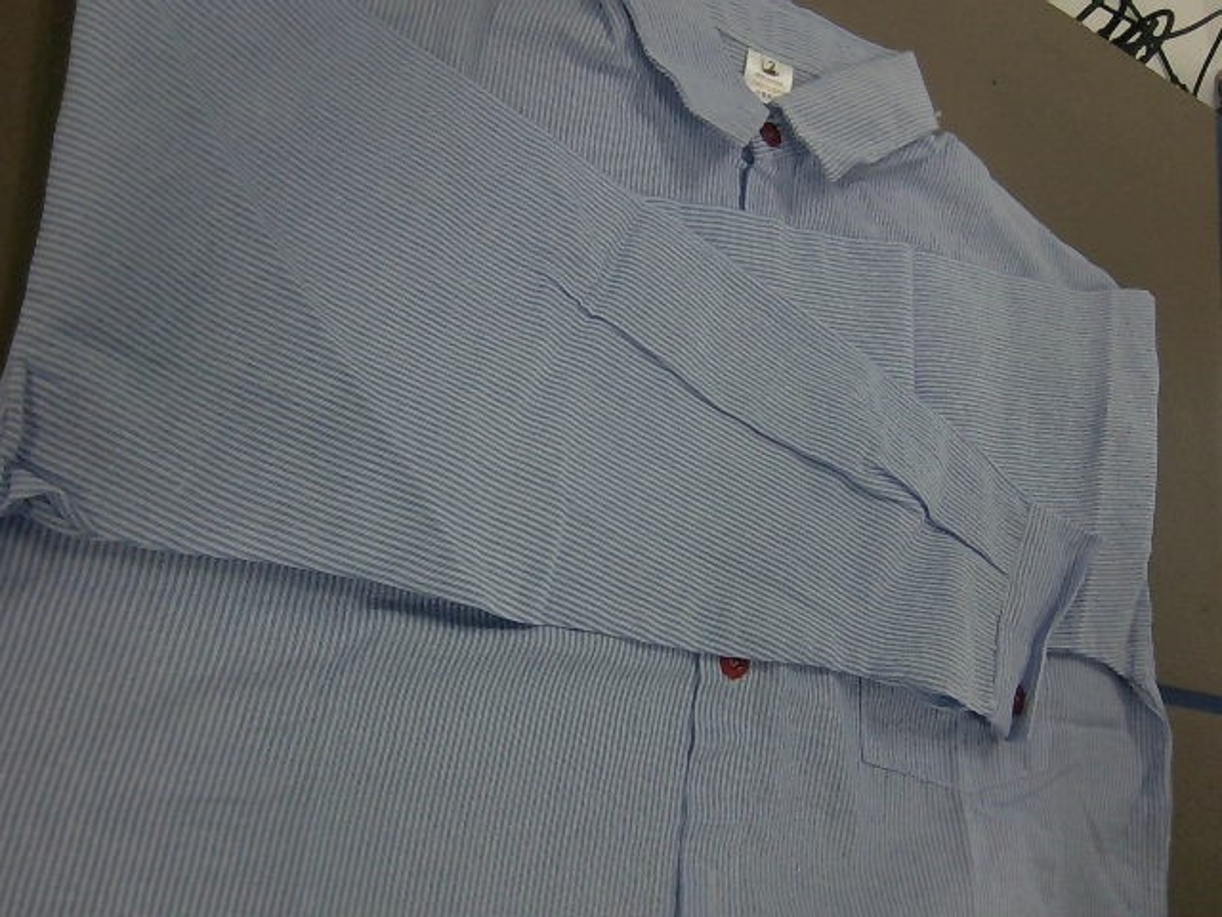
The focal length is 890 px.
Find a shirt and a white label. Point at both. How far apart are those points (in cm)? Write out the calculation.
Shirt: at (562, 491), depth ≈ 33.2 cm
White label: at (770, 77), depth ≈ 42.2 cm
Difference in the image plane ≈ 21.6 cm
Depth difference = 42.2 − 33.2 = 9.0 cm
Straight-line distance = √(difference in the image plane² + depth difference²) = √(21.6² + 9.0²) = 23.4 cm
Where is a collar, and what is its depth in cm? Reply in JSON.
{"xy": [863, 106], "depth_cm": 42.9}
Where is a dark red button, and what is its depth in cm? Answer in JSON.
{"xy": [732, 667], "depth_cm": 35.1}
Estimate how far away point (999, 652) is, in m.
0.412
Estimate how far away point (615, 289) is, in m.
0.359
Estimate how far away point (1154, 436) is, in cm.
49.4
